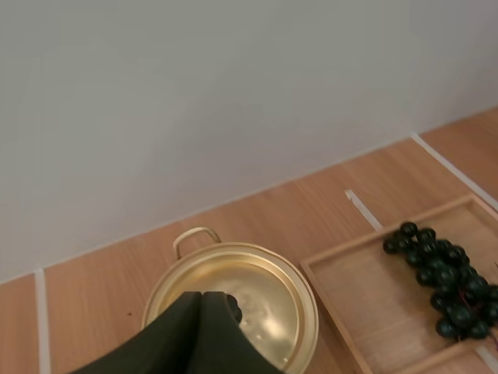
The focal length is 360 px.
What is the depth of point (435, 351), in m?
0.368
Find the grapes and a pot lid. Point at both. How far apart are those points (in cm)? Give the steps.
Grapes: pixel (447, 282), depth ≈ 35.9 cm
Pot lid: pixel (262, 296), depth ≈ 35.6 cm
Gap in the image plane ≈ 19.0 cm
Depth gap = 35.9 - 35.6 = 0.3 cm
Distance = sqrt(gap in the image plane^2 + depth gap^2) = sqrt(19.0^2 + 0.3^2) = 19.0 cm
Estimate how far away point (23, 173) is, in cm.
37.4
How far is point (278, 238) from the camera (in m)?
0.488
